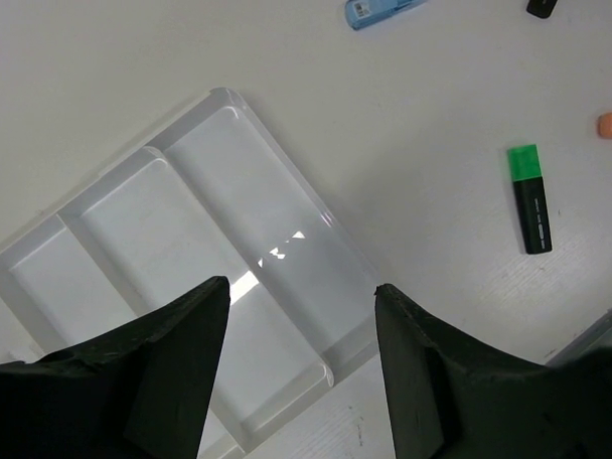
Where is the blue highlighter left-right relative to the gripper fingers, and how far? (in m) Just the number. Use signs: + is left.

-0.048

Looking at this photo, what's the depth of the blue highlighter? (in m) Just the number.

0.368

